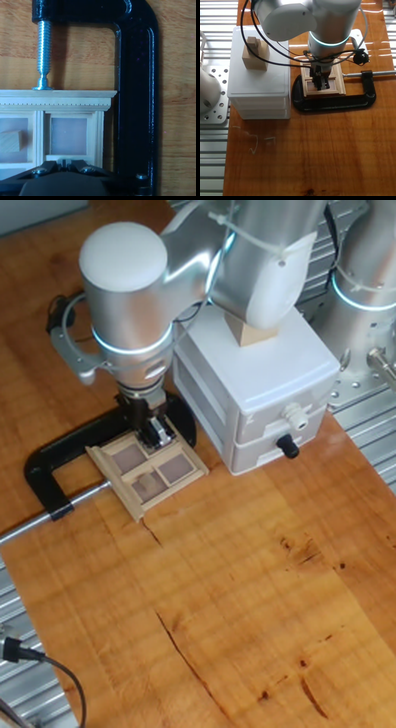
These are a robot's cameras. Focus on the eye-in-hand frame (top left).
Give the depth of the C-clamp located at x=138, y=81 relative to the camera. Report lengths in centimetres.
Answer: 26.4 centimetres
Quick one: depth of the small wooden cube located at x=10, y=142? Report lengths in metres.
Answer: 0.251 metres
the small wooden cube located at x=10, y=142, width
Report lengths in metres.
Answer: 0.020 metres
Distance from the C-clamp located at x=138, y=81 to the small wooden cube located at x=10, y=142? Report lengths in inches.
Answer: 5.8 inches
